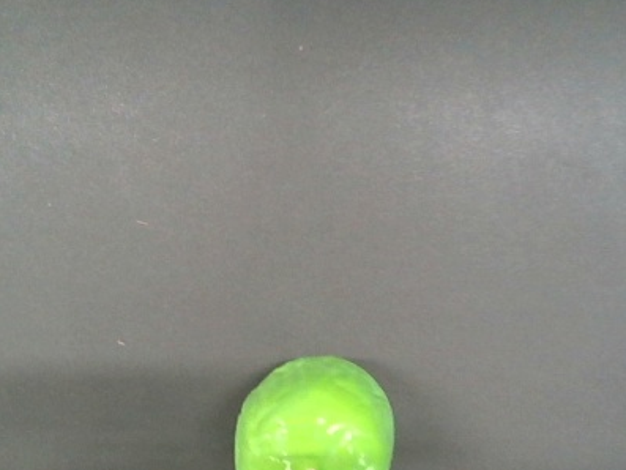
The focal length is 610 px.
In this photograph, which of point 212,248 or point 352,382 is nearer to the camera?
point 352,382

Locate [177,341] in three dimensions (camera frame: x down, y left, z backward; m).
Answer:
(0.055, 0.069, -0.308)

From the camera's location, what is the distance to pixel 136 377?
12.13 inches

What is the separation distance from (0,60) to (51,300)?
124 millimetres

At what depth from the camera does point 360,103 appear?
310 mm

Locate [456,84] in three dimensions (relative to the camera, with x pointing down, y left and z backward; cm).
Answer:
(-7.3, -7.0, -30.9)

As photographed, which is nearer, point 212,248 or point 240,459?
point 240,459

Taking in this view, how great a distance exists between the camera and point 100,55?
314mm

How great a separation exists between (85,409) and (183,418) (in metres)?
0.05

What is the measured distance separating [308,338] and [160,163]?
0.12 meters

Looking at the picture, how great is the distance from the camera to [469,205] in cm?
30.7

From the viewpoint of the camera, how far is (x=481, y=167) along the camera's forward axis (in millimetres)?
307

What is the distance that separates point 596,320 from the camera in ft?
0.99

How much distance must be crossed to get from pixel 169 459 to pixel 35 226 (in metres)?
0.14

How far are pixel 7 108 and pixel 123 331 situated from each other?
128mm

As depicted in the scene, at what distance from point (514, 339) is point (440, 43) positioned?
151 mm

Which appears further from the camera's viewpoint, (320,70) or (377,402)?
(320,70)

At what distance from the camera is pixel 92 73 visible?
0.31m

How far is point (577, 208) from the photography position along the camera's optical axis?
1.002 feet

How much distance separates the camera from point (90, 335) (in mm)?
309

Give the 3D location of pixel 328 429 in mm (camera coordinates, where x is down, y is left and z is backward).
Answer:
(76, -6, -231)
